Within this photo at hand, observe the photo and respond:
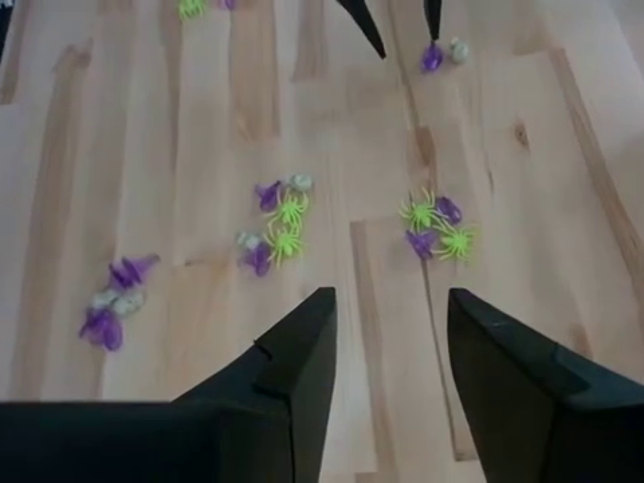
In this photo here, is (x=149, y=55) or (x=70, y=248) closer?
(x=70, y=248)

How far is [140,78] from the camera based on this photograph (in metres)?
0.393

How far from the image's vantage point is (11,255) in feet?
1.168

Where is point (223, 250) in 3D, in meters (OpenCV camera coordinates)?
(-0.068, 0.006, 0.314)

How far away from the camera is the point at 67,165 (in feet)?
1.233

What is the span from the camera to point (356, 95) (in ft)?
1.093

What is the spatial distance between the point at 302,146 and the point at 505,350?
0.276m

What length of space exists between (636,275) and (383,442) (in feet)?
0.589

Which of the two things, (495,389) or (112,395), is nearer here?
(495,389)

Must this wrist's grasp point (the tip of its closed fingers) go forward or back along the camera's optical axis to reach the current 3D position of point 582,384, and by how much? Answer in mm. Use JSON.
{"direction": "back", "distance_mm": 49}

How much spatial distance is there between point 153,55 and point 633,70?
15.32 inches

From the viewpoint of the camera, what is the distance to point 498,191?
28.0 centimetres

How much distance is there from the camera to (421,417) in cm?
24.6

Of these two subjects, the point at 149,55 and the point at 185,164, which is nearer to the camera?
the point at 185,164

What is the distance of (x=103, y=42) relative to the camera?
0.420 m

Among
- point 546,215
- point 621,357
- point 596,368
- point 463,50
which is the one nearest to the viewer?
point 596,368

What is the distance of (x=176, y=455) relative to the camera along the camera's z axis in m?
0.035

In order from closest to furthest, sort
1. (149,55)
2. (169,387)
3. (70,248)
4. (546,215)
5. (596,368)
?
(596,368), (546,215), (169,387), (70,248), (149,55)

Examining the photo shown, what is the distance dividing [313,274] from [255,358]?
8.74 inches

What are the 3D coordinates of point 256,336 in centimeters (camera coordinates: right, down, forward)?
(-4.1, 6.1, 28.7)

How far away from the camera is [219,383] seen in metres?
0.063

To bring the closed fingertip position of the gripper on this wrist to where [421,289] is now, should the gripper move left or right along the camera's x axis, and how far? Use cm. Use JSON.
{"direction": "right", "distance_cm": 4.3}

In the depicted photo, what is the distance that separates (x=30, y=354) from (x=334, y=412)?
22.2 centimetres

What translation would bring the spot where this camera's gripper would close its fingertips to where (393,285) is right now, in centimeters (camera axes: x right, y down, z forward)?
(2.6, 1.0, 16.9)

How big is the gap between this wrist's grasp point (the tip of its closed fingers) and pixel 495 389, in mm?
35

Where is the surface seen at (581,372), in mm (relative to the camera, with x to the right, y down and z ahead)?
(40, 20, 63)

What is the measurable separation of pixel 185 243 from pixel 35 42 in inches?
11.37
